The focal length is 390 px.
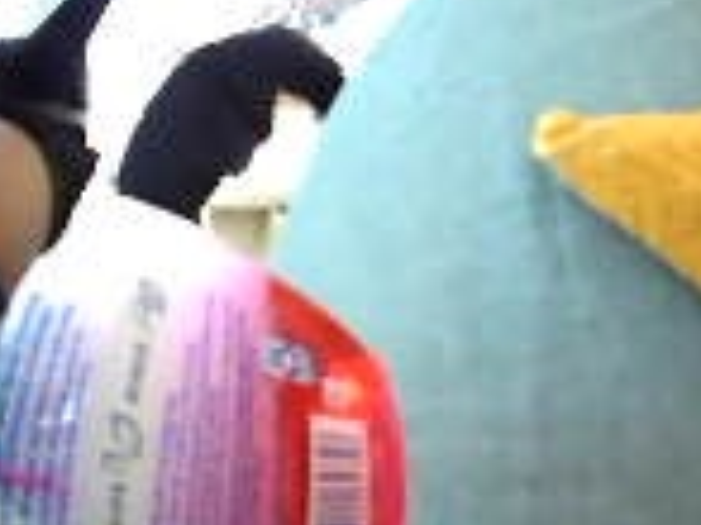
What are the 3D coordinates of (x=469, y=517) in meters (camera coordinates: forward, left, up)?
(0.144, -0.048, -0.114)

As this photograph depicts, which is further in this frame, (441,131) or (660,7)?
(441,131)

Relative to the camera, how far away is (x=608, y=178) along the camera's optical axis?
12.1cm

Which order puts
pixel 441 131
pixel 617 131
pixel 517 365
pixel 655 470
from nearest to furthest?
pixel 655 470 < pixel 617 131 < pixel 517 365 < pixel 441 131

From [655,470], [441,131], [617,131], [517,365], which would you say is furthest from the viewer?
[441,131]

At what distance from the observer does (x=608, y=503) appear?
0.103m

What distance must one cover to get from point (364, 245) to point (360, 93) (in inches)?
6.25

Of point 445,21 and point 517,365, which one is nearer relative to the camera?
point 517,365

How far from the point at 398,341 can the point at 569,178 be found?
0.387ft

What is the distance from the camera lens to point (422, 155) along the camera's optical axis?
0.769 ft

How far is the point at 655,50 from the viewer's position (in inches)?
4.90

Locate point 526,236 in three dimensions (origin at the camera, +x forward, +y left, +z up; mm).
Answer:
(161, -78, 10)

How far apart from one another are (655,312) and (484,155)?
0.119 m

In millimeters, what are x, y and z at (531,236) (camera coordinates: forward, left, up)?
(160, -79, 10)

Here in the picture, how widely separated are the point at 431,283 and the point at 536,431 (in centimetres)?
9.2

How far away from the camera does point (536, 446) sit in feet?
0.425

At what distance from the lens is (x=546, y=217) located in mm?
156

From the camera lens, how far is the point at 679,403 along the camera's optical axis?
0.322ft

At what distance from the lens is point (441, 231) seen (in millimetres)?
203

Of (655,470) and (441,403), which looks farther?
(441,403)

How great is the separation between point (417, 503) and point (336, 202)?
21.8 centimetres

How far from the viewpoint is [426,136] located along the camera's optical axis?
236mm
